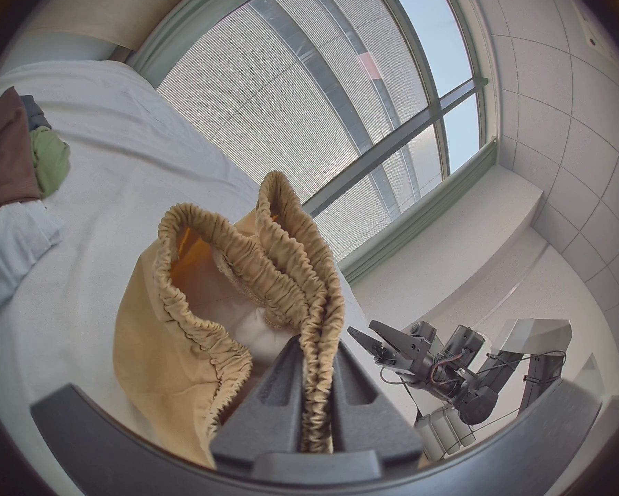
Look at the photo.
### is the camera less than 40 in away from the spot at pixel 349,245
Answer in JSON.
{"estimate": false}

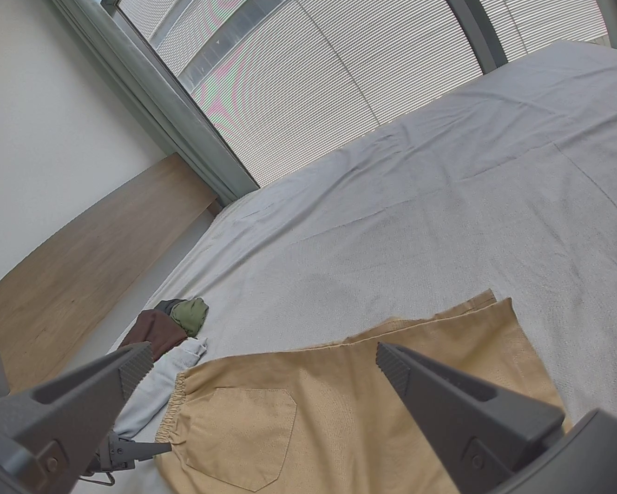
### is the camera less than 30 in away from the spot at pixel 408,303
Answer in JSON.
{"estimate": true}

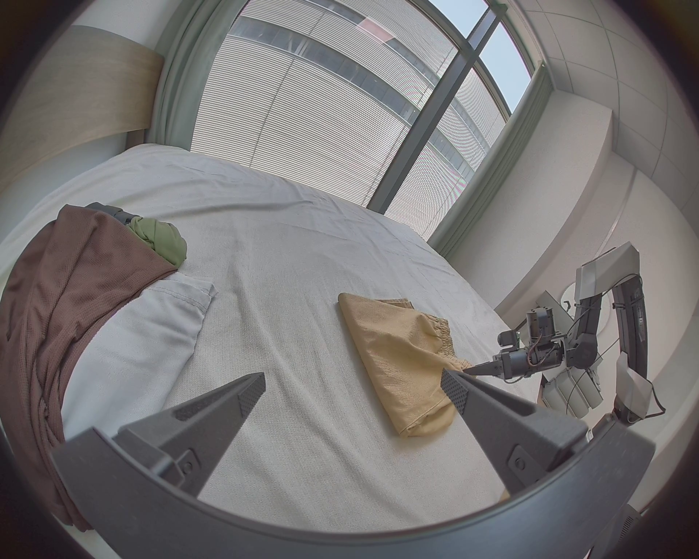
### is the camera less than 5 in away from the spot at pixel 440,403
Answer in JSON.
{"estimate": false}

